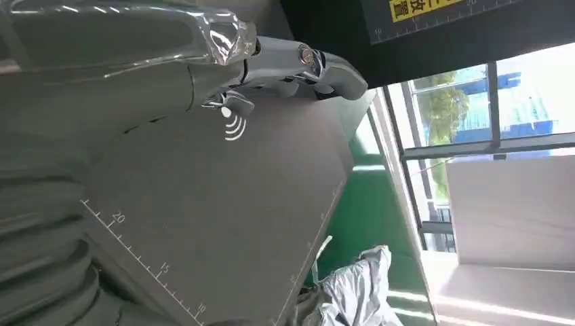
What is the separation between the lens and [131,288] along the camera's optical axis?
0.179 m

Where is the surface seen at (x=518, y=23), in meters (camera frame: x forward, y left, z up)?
(0.258, -0.203, 0.127)

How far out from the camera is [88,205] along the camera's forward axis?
16.0 centimetres

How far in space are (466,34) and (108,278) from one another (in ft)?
1.176

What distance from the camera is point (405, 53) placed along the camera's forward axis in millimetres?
317

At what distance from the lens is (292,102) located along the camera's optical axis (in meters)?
0.360

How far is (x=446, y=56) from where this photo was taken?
301 millimetres

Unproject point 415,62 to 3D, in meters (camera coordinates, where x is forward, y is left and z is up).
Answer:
(0.318, -0.136, 0.113)

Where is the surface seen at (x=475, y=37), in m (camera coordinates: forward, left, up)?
(0.279, -0.178, 0.123)

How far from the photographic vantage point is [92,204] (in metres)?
0.162

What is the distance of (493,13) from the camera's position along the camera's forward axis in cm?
26.2

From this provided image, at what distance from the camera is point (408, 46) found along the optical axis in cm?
31.2

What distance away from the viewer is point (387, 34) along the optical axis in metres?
0.315
